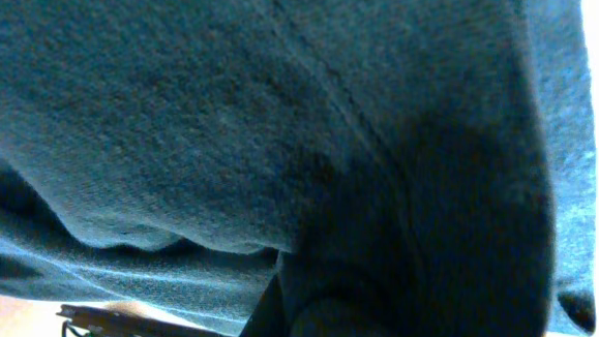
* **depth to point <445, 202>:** 72 millimetres
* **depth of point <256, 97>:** 71 millimetres
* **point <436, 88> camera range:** 61 millimetres
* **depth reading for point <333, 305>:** 70 millimetres
